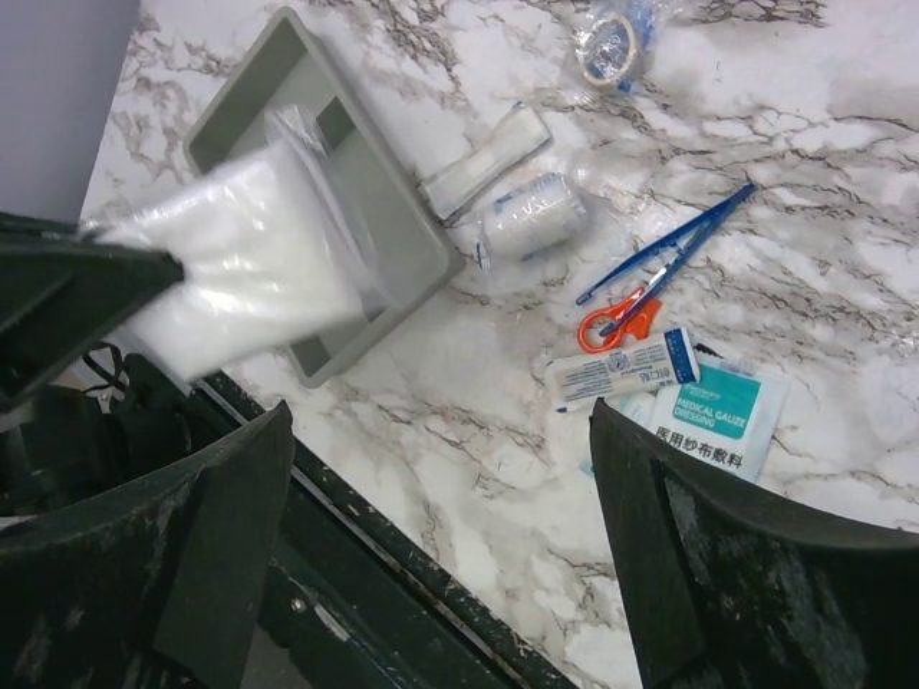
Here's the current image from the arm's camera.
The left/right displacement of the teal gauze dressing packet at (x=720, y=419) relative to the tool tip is 14.0 centimeters right.
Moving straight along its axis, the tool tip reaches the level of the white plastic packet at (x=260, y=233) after 8.3 centimeters.
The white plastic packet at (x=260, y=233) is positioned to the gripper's left.
